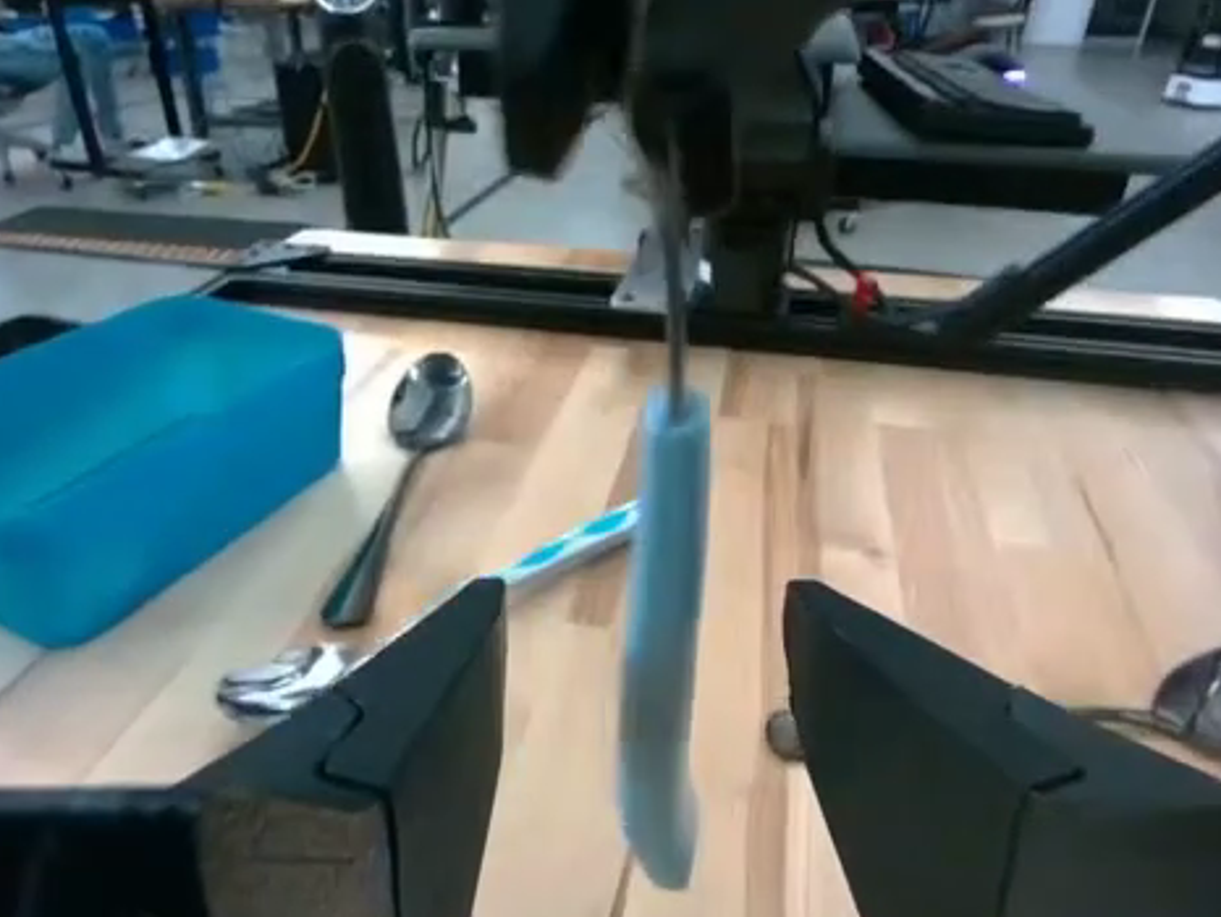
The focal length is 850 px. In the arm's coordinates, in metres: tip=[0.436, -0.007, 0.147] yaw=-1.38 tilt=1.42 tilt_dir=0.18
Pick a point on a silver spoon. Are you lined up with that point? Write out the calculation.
Silver spoon: at (362, 575)
Going straight down, the gripper lands: below the image
Offset right in the image: about -0.093 m
Offset up in the image: about 0.202 m
Image right, in the arm's axes = (cos(yaw), sin(yaw)) = (cos(-1.38), sin(-1.38)) = (0.190, -0.982)
Image up, in the arm's axes = (-sin(yaw), cos(yaw)) = (0.982, 0.190)
Move = offset right * image right + offset up * image up = -0.093 * (0.190, -0.982) + 0.202 * (0.982, 0.190) = (0.181, 0.130) m
New position = tip + move = (0.436, -0.007) + (0.181, 0.130) = (0.617, 0.123) m
Distance to move = sqrt(0.181^2 + 0.130^2) = 0.223 m
Lined up (within 0.02 m)? 0.223 >= 0.02, so no
